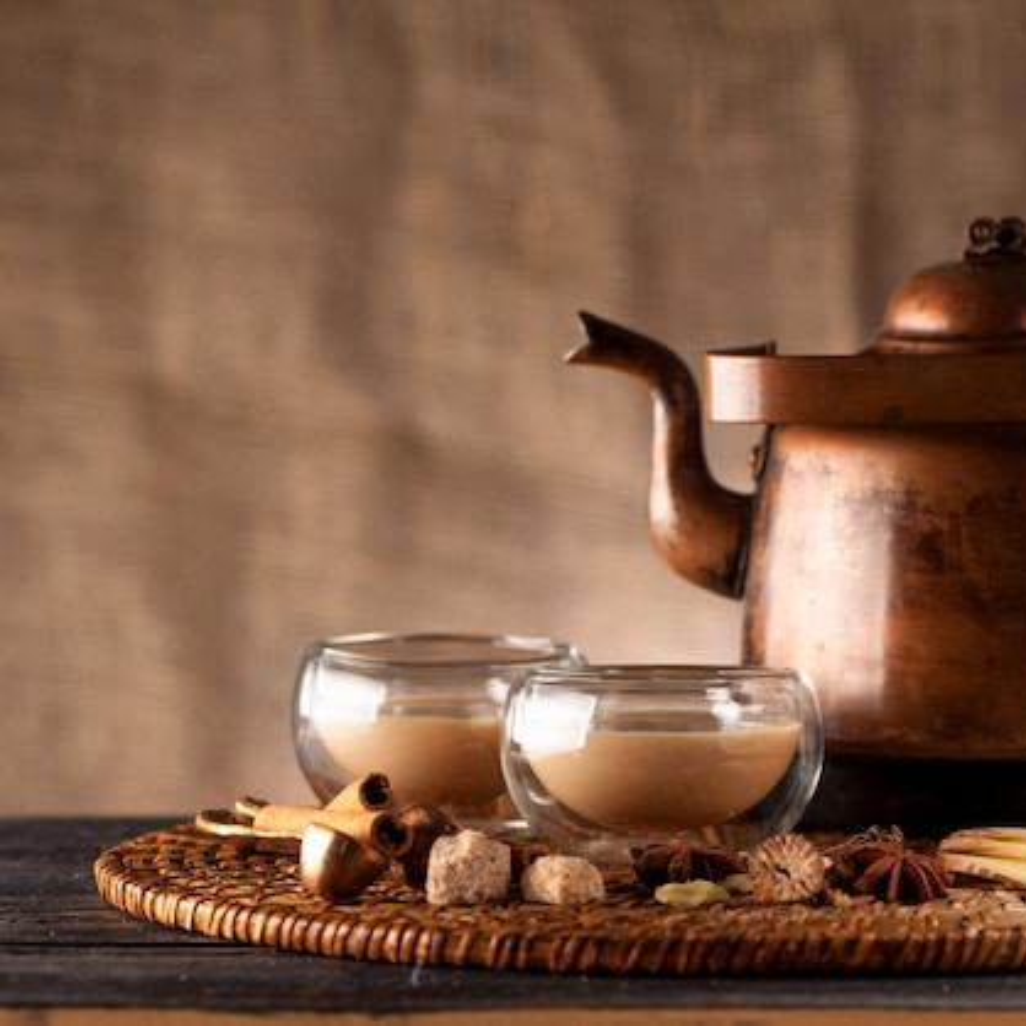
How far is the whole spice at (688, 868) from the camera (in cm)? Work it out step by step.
Edge pixels: (632, 869), (742, 858)
True size ≈ 2.9 cm
Size in pixels = sqrt((742 - 632)^2 + (869 - 858)^2) = 111 px
Focal length ≈ 3980 px
Depth = focal length * true size / size in pixels = 3980 * 2.9 / 111 = 104.0 cm
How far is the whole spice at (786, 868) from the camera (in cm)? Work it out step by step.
Edge pixels: (746, 869), (828, 868)
True size ≈ 2.1 cm
Size in pixels = sqrt((828 - 746)^2 + (869 - 868)^2) = 82 px
Depth = focal length * true size / size in pixels = 3980 * 2.1 / 82 = 101.9 cm
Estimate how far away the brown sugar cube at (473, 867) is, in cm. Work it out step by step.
Edge pixels: (426, 867), (511, 867)
True size ≈ 2.2 cm
Size in pixels = 511 - 426 = 85 px
Depth = focal length * true size / size in pixels = 3980 * 2.2 / 85 = 103.0 cm
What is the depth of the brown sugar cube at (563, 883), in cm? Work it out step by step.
Edge pixels: (521, 880), (604, 880)
True size ≈ 2.2 cm
Size in pixels = 604 - 521 = 83 px
Depth = focal length * true size / size in pixels = 3980 * 2.2 / 83 = 105.5 cm
